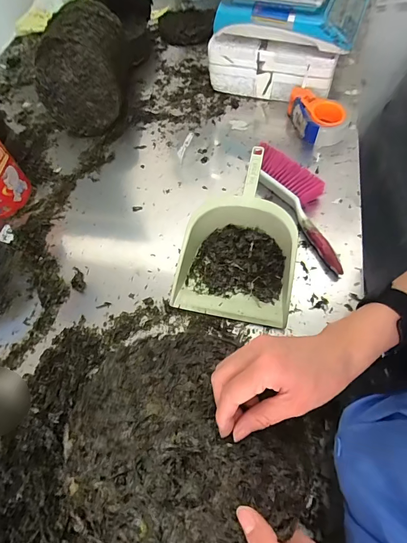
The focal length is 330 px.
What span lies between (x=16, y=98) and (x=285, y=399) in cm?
120.0

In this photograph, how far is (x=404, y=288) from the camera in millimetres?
299

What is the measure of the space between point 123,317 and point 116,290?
2.48 inches

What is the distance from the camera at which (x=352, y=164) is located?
820mm

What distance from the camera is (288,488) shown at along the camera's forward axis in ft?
0.852

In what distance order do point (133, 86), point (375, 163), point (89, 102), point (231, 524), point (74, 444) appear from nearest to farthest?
point (231, 524) → point (74, 444) → point (89, 102) → point (133, 86) → point (375, 163)

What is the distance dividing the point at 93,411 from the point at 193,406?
0.086m

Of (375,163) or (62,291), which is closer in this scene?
(62,291)

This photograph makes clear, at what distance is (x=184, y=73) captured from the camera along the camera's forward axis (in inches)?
41.09

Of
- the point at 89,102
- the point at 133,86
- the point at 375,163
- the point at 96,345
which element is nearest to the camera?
the point at 96,345

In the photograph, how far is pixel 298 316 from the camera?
629mm

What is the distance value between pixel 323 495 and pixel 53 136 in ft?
3.410

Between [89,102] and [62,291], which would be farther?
[89,102]

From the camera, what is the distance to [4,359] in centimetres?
64.3

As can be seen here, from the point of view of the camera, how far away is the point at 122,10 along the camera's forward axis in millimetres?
1001

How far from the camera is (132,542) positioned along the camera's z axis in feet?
0.716

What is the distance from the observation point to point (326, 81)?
0.871 m

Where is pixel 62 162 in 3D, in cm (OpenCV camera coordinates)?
(-38.0, -29.2, 89.5)

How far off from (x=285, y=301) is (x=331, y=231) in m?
0.204

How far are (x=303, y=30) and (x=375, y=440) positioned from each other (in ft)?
2.886

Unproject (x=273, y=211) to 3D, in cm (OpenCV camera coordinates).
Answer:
(13.4, -11.4, 63.7)

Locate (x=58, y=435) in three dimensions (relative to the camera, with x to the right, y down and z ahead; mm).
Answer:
(-234, 264, 538)

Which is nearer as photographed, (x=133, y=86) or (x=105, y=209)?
(x=105, y=209)
